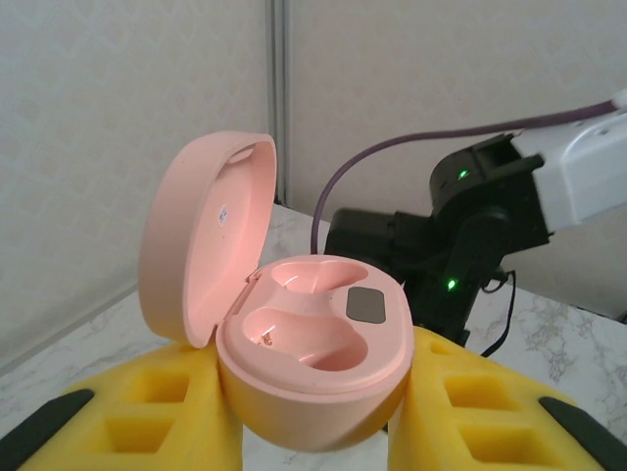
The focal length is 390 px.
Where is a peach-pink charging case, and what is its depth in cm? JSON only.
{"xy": [312, 377], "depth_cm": 6.3}
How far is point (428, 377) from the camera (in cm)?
6.8
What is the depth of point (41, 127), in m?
0.455
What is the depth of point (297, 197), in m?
0.956
